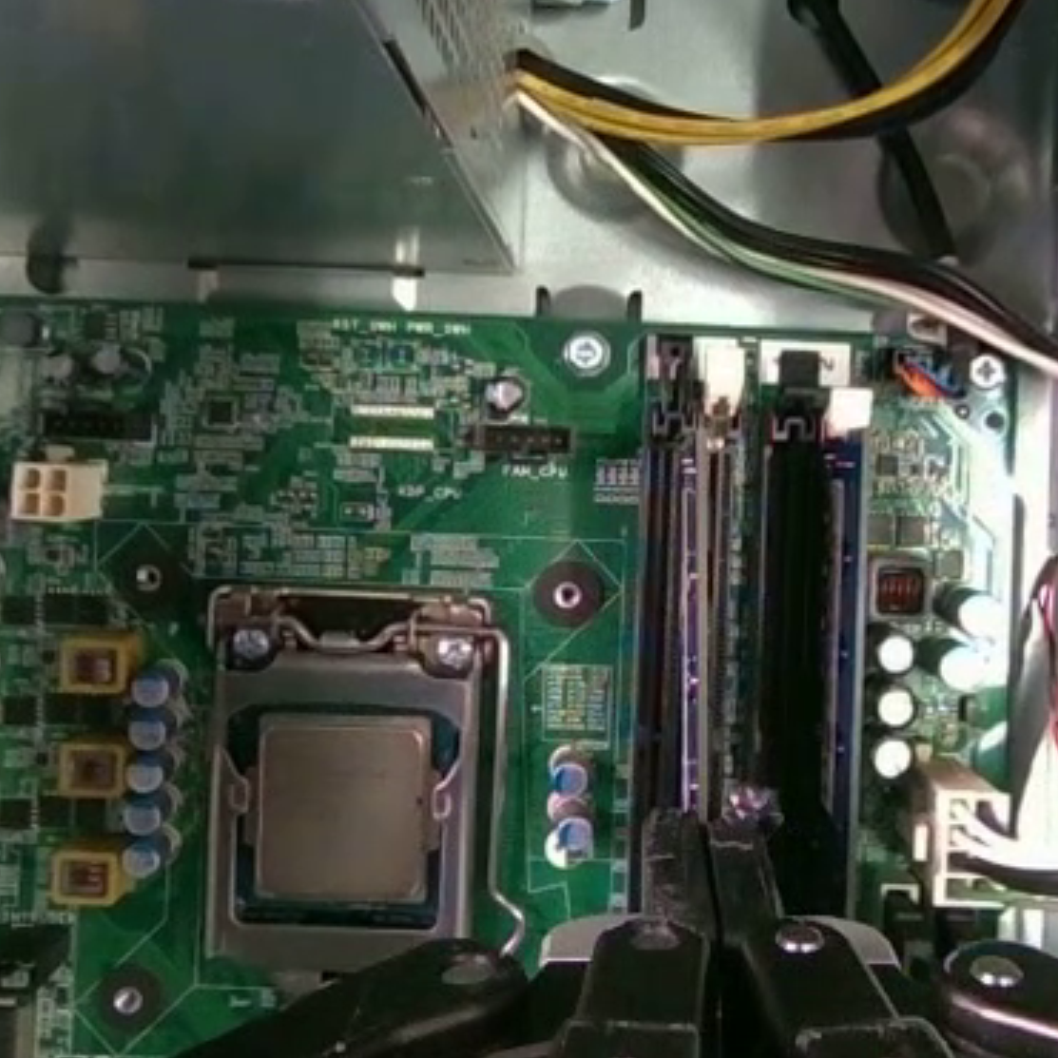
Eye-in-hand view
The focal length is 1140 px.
Query: Starting from the middle of the photo, should the arm slide left or right to touch the flat processor?
Result: Left.
Query: Is the horizontal gap from the flat processor to the left edge bigger than half the image width?
Result: No.
